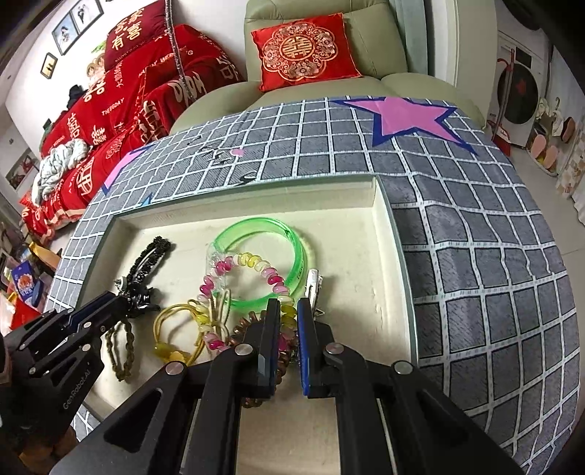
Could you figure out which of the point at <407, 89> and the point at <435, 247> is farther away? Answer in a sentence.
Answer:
Between the point at <407, 89> and the point at <435, 247>, the more distant from the lens is the point at <407, 89>.
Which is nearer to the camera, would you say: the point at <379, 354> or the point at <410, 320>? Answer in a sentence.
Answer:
Of the point at <379, 354> and the point at <410, 320>, the shallower in depth is the point at <410, 320>.
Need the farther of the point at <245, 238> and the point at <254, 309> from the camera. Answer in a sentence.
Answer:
Of the point at <245, 238> and the point at <254, 309>, the one with the larger depth is the point at <245, 238>.
